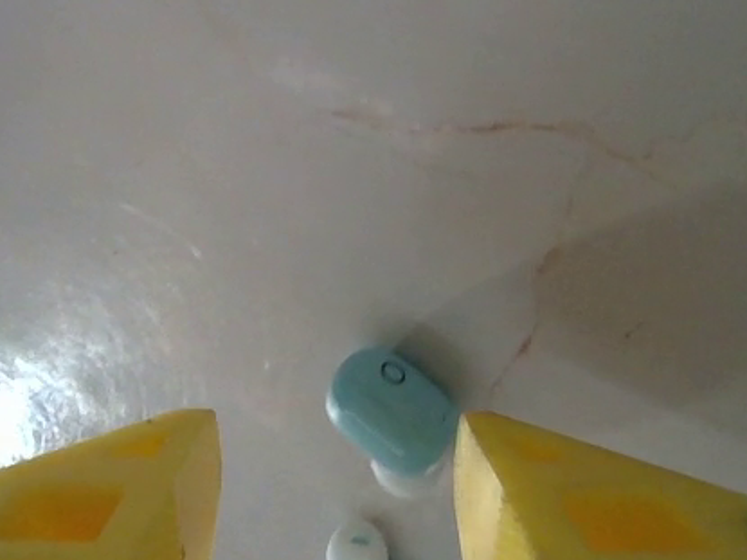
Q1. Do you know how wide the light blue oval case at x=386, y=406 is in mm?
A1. 21 millimeters

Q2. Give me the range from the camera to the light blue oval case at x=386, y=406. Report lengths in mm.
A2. 112 millimeters

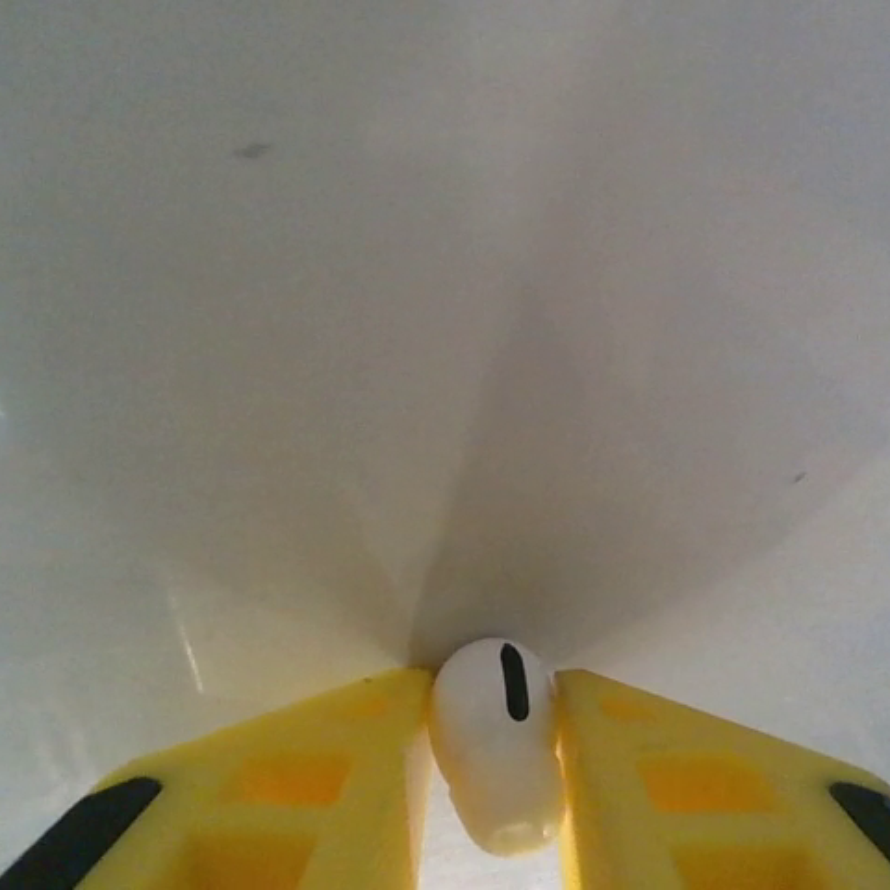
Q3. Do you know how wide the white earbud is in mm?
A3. 14 millimeters

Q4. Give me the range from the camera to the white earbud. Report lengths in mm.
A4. 80 millimeters

